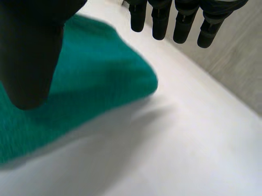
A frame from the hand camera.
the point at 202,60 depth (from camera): 62.3 cm
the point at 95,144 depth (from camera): 15.8 cm
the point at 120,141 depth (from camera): 17.5 cm
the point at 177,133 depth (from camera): 23.1 cm
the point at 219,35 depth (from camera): 57.1 cm
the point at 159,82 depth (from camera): 32.5 cm
